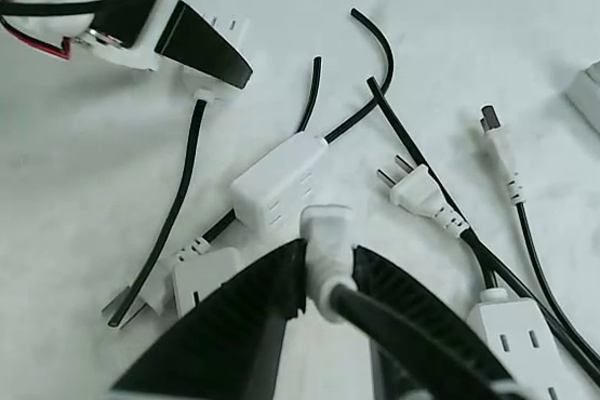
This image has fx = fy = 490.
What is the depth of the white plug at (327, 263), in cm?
12.8
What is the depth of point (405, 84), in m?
0.285
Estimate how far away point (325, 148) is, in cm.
23.8
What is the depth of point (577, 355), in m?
0.206
